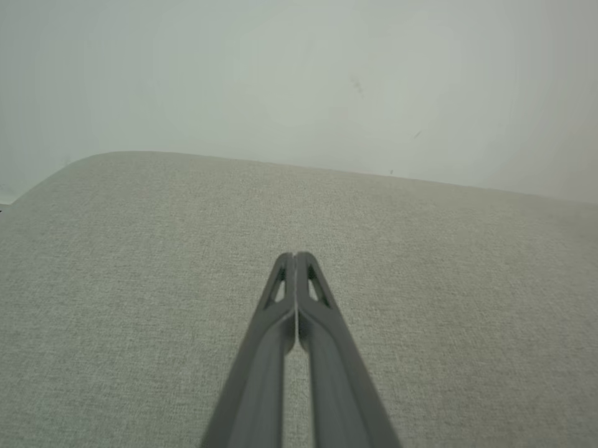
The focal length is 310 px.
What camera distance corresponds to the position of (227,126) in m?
0.656

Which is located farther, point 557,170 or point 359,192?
point 557,170

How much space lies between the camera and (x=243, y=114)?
64.5 centimetres

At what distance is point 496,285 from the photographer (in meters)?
0.252

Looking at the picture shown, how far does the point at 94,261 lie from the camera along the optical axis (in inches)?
8.96

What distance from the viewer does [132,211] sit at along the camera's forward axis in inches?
11.33

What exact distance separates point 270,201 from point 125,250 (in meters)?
0.146

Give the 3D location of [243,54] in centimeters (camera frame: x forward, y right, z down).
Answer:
(58.7, -10.5, -32.5)

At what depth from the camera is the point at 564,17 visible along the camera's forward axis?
57.1 cm

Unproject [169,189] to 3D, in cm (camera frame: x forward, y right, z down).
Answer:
(32.7, -14.0, -3.8)

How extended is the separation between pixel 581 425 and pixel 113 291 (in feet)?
1.013

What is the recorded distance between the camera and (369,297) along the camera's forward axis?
0.226 meters

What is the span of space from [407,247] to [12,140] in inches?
33.96

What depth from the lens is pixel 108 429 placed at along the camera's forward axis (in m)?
0.140

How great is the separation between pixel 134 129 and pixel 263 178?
1.453 ft

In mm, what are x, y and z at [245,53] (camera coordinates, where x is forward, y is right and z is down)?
(587, -102, -326)

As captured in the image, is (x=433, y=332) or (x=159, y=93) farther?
(x=159, y=93)

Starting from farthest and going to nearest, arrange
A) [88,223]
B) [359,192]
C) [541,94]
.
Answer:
[541,94] → [359,192] → [88,223]

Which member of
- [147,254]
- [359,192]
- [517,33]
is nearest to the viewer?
[147,254]

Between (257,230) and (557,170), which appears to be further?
(557,170)

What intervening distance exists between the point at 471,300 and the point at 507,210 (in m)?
0.211

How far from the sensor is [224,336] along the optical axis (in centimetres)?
18.7

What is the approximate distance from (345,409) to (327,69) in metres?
0.650
